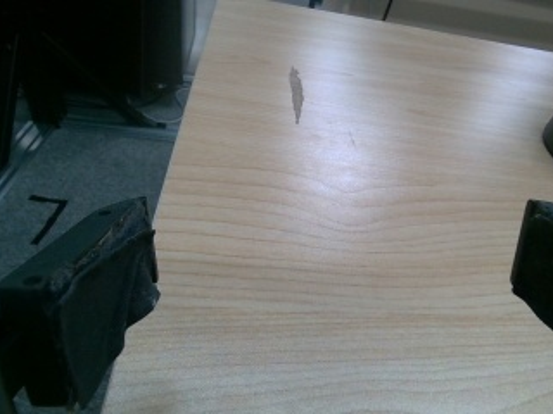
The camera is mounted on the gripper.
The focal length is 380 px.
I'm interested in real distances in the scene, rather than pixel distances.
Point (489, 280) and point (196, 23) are 1232 millimetres apart.
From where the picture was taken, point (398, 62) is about 362 millimetres away.
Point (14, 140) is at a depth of 1001 millimetres.
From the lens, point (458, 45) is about 441 millimetres away.
